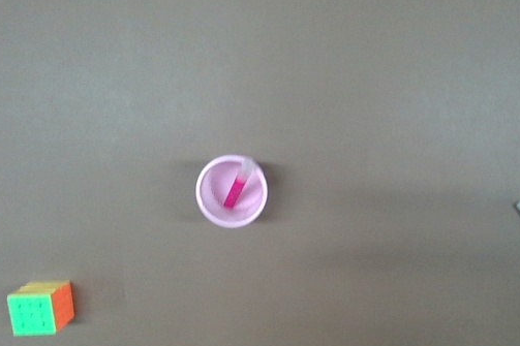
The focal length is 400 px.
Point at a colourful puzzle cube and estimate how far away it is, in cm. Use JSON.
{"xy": [40, 307], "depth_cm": 56.5}
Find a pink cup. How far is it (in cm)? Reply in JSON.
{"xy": [213, 203], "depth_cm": 56.0}
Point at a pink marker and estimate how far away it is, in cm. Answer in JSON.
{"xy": [247, 166], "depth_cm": 52.7}
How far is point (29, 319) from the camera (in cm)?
56.8
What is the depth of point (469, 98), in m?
0.595
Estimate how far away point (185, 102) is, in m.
0.574
